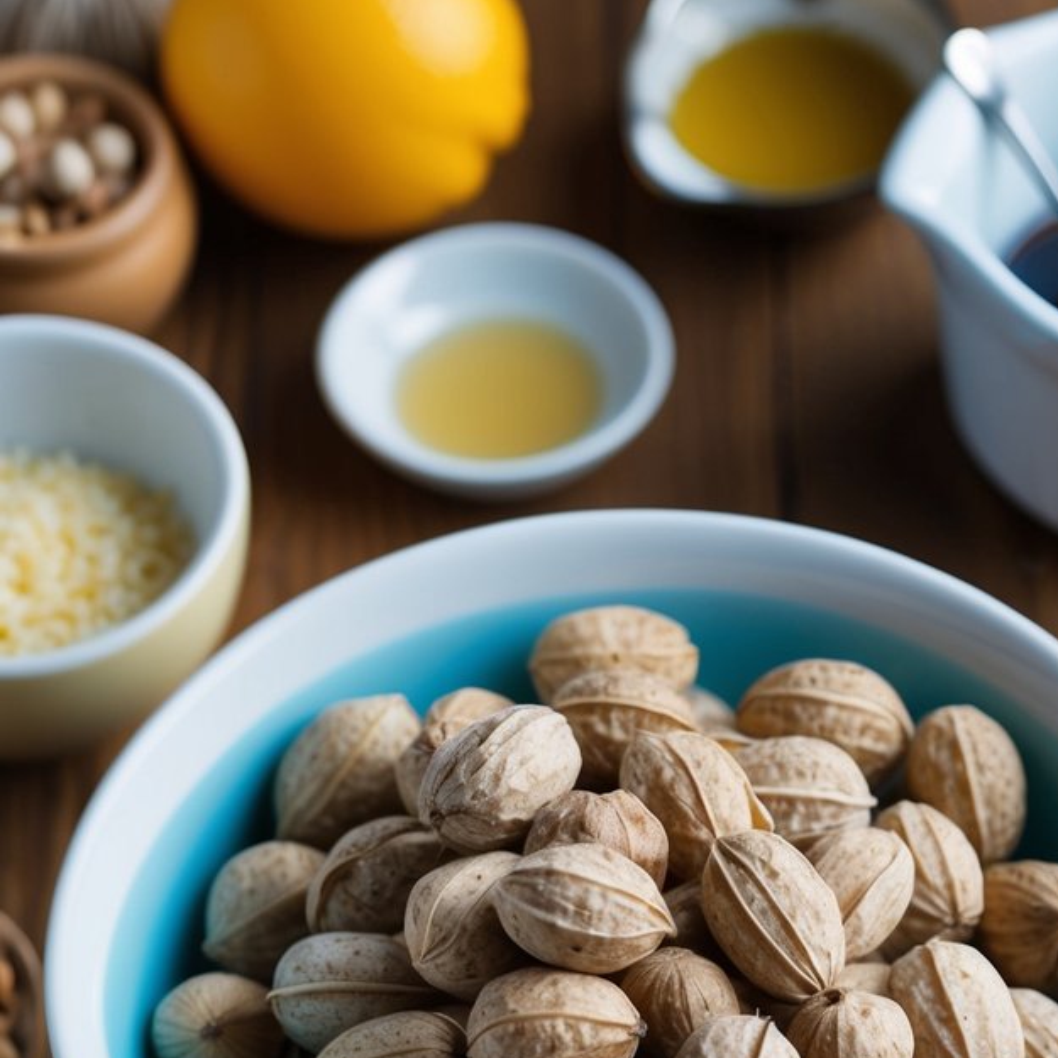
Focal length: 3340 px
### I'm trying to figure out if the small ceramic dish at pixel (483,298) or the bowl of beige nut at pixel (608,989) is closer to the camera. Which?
The bowl of beige nut

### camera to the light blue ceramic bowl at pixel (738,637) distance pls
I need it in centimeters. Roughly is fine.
62 centimetres

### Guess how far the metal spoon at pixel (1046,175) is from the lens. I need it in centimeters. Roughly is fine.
69 centimetres

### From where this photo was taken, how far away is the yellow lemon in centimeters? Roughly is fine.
73 centimetres

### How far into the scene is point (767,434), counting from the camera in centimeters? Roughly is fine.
74 centimetres

